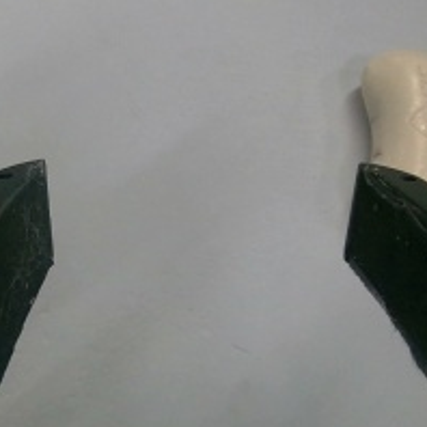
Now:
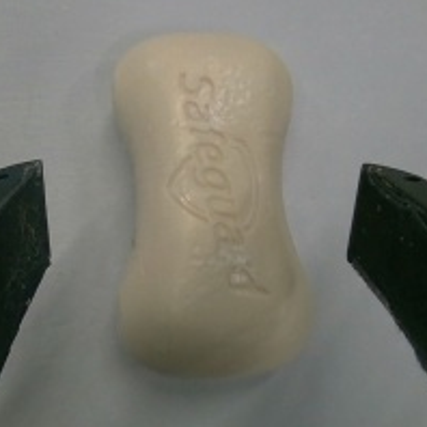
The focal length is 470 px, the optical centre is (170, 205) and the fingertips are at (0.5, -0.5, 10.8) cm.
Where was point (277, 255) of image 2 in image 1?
out of view
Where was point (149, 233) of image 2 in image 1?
[393, 145]
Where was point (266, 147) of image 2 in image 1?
out of view
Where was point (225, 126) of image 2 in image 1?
out of view
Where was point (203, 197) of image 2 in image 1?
out of view
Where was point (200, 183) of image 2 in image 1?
out of view
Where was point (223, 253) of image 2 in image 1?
out of view
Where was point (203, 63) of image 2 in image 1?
out of view
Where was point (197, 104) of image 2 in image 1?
out of view
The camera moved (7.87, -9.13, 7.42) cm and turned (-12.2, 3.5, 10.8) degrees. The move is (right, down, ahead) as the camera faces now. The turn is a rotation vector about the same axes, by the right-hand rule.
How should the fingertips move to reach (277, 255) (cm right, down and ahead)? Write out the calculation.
In image 1: out of view, so can't triangulate
Depth ≈ 11.6 cm
Right of the camera = (x − centre x) × depth ÷ focal length = (277 − 170) × 11.6 ÷ 470 = 2.6 cm
Down from the camera = (y − centre y) × depth ÷ focal length = (255 − 205) × 11.6 ÷ 470 = 1.2 cm
From the fingertips = (right, down, depth) − fingertips = (2.6, 1.2, 11.6) − (0.5, -0.5, 10.8) = (2.1, 1.7, 0.8) cm
Would the fingertips close on that exact spot? no
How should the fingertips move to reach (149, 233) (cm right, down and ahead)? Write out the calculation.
In image 1: (393, 145)
Lens distortion: small
With the camera's turn undone = (393, 145) rotated by (12.2, -3.5, -10.8) degrees = (346, 2)
Shift in y = 2 − 233 = -231 px
Pixels from centre = 2 − 205 = -203 px
Depth = (focal length × move down − pixels from centre × move ahead) ÷ shift = (470 × (-9.13) − (-203) × 7.42) ÷ (-231) = (-4291.1 − (-1506.26)) ÷ (-231) = -2784.84 ÷ (-231) = 12.1 cm
Right of the camera = (x − centre x) × depth ÷ focal length = (149 − 170) × 12.1 ÷ 470 = -0.5 cm
Down from the camera = (y − centre y) × depth ÷ focal length = (233 − 205) × 12.1 ÷ 470 = 0.7 cm
From the fingertips = (right, down, depth) − fingertips = (-0.5, 0.7, 12.1) − (0.5, -0.5, 10.8) = (-1.0, 1.2, 1.3) cm
Would the fingertips close on that exact spot? maybe
